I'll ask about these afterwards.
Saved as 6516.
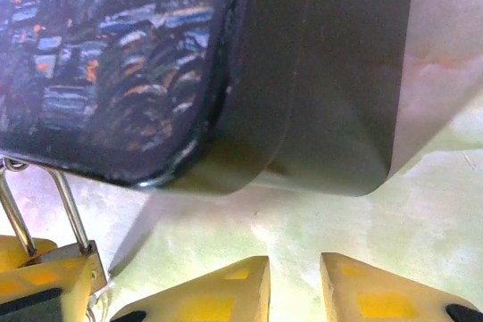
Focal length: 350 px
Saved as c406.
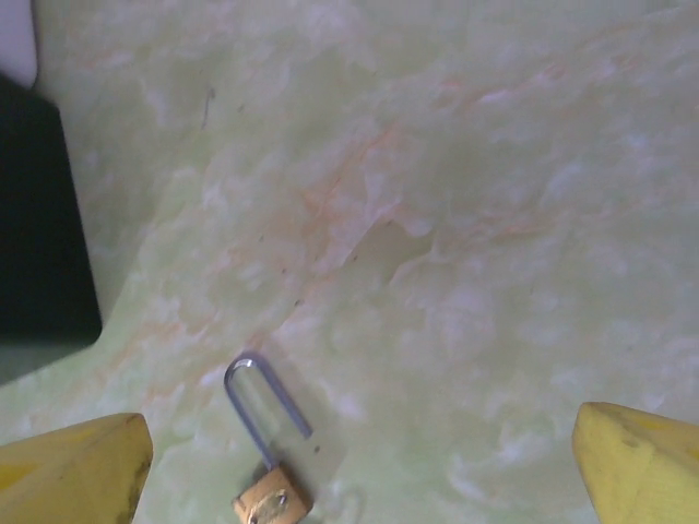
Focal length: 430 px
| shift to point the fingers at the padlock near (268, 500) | left 4.1 centimetres, down 11.1 centimetres |
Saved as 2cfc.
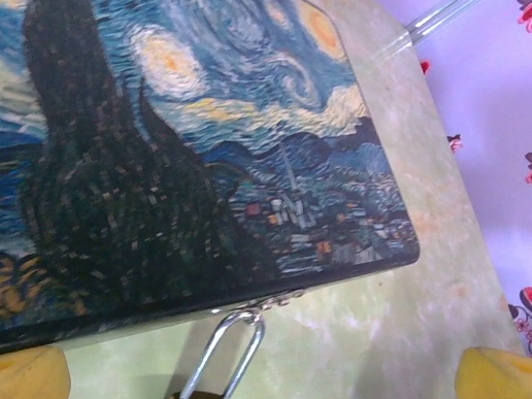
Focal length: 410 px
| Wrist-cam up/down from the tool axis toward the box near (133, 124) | up |
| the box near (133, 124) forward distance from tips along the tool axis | 5.5 centimetres |
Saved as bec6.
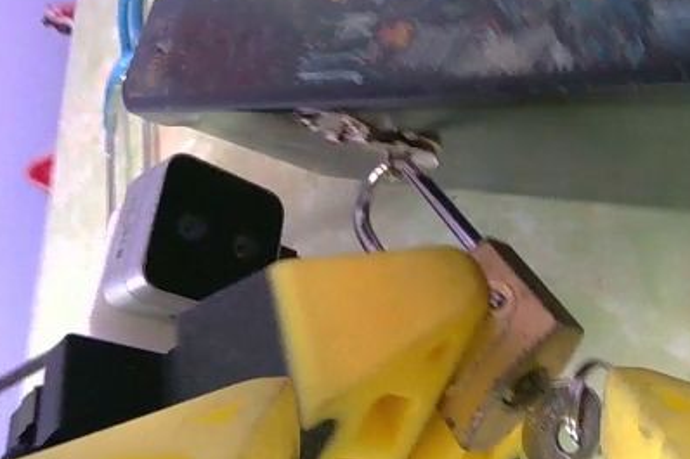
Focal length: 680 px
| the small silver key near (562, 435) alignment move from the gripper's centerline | right 1.9 centimetres, down 1.8 centimetres |
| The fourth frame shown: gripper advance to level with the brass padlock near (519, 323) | 2.4 centimetres |
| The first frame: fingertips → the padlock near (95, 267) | 12.0 centimetres |
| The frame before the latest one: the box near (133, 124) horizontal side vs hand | left |
